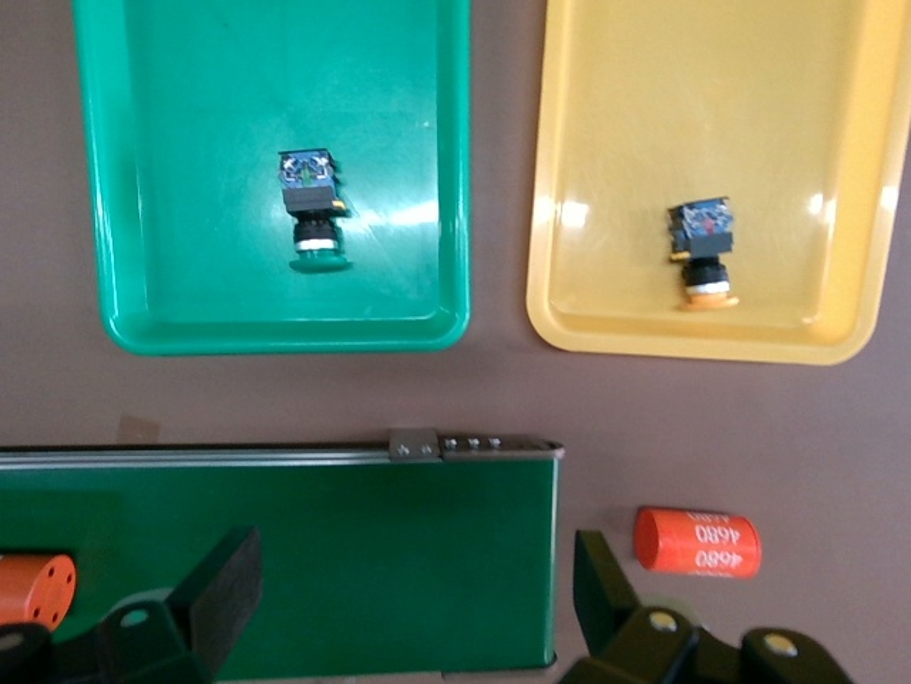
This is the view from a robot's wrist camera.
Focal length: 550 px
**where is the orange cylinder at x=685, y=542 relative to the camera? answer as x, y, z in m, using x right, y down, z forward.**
[0.169, 0.148, 0.410]

